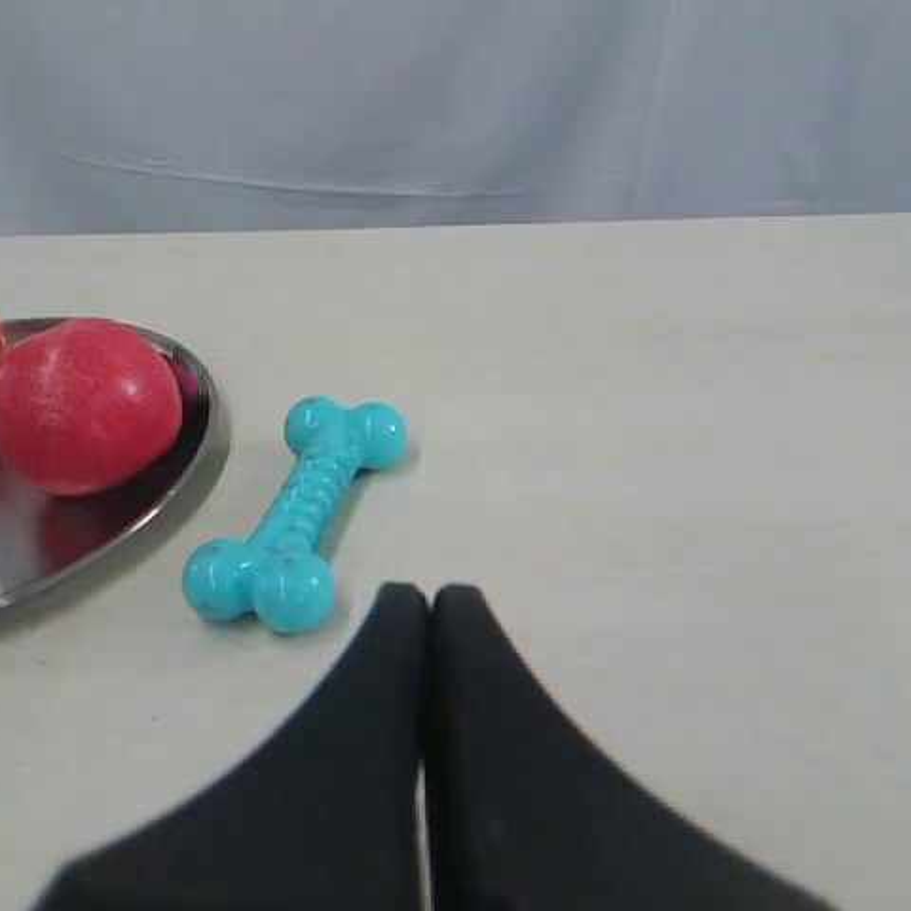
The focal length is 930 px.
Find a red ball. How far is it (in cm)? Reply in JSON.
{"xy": [78, 399], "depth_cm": 40.0}
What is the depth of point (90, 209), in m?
1.127
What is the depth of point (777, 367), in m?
0.506
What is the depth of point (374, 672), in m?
0.091
